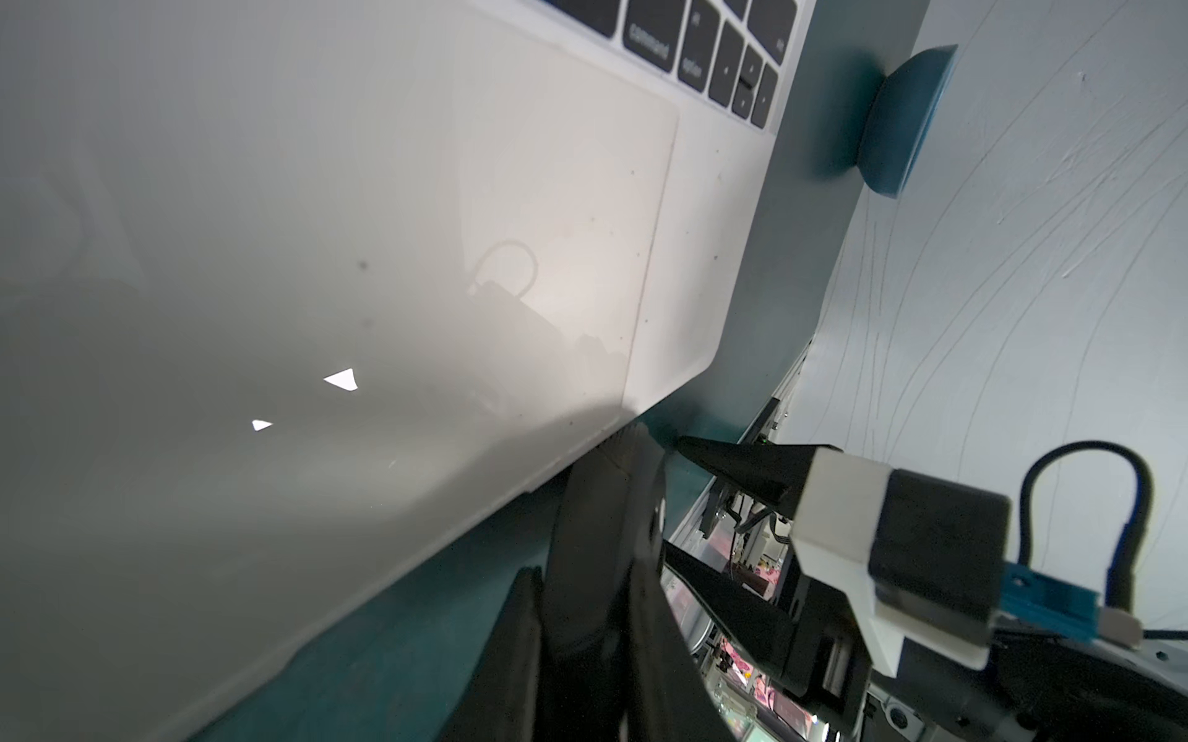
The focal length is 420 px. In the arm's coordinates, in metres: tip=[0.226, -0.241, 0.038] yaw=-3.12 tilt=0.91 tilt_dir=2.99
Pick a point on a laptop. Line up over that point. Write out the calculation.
Laptop: pixel (377, 230)
Going straight down, the gripper lands at: (498, 520)
Error right in the image ≈ -0.013 m
Error up in the image ≈ 0.077 m
Image right, in the arm's axes = (cos(yaw), sin(yaw)) = (cos(-3.12), sin(-3.12)) = (-1.000, -0.022)
Image up, in the arm's axes = (-sin(yaw), cos(yaw)) = (0.022, -1.000)
Move = error right × image right + error up × image up = -0.013 × (-1.000, -0.022) + 0.077 × (0.022, -1.000) = (0.015, -0.077) m
Target = tip + move = (0.226, -0.241) + (0.015, -0.077) = (0.241, -0.318) m
Distance to move = √(0.015² + (-0.077)²) = 0.078 m
Lined up before moving (within 0.02 m)? 0.078 ≥ 0.02, so no
